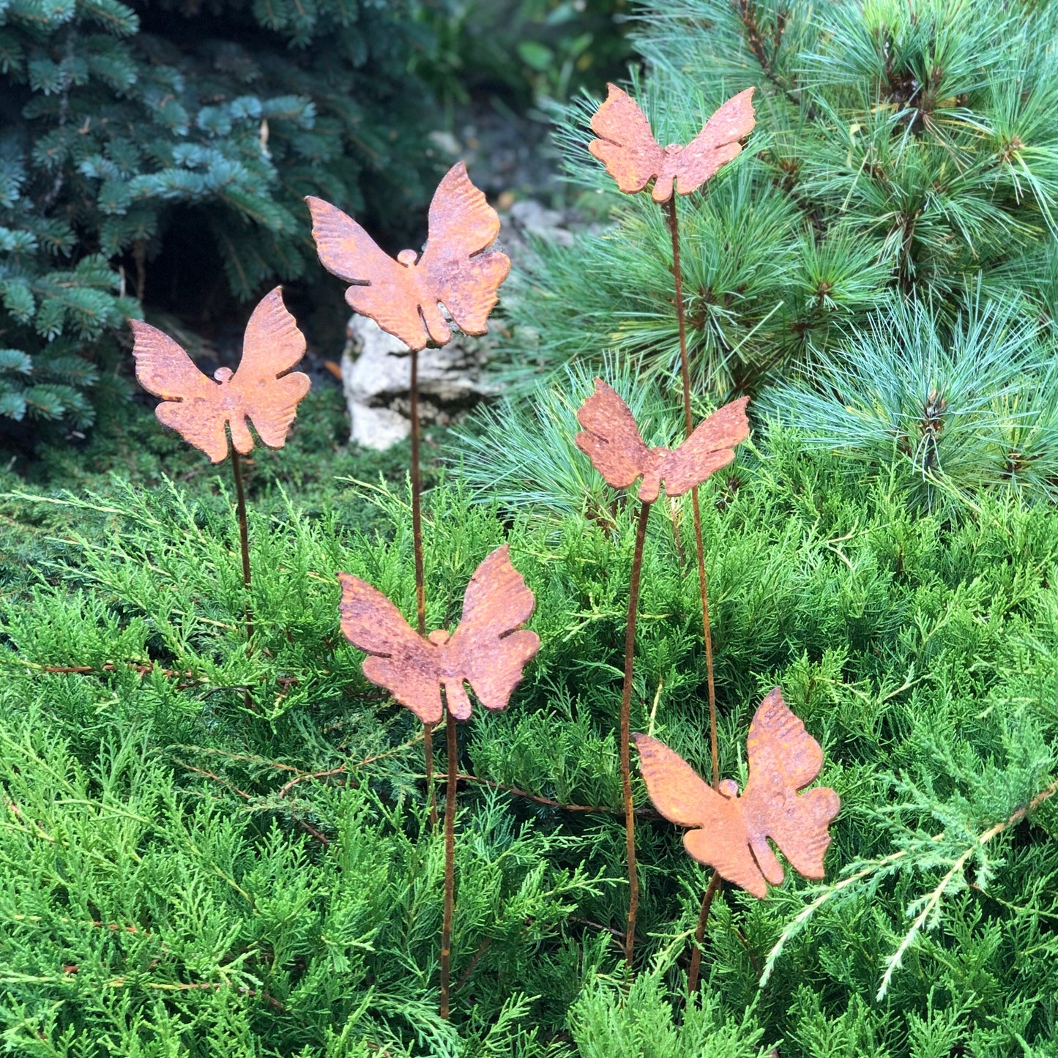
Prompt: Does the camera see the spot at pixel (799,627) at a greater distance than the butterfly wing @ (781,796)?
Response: yep

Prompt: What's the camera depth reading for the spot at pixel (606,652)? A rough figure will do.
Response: 41 inches

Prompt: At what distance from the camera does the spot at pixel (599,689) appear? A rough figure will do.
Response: 40 inches

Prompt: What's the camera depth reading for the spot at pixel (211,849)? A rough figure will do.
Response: 34 inches

